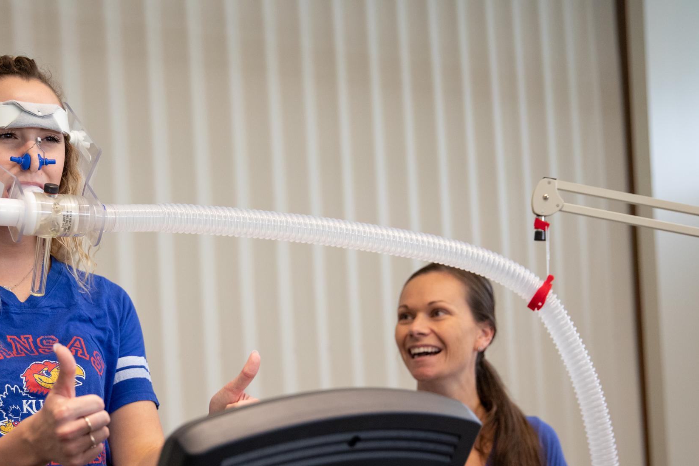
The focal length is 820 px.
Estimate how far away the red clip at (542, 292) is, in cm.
157.1
